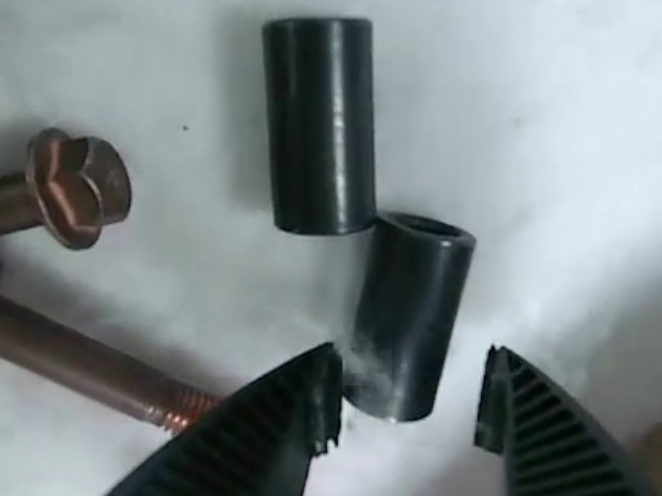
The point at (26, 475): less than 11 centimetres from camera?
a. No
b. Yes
a
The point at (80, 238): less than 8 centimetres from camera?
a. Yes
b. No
b
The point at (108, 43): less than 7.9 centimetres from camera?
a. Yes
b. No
b
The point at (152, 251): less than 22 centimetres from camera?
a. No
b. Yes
b
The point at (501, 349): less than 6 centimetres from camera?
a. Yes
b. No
b
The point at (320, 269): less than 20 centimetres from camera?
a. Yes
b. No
a
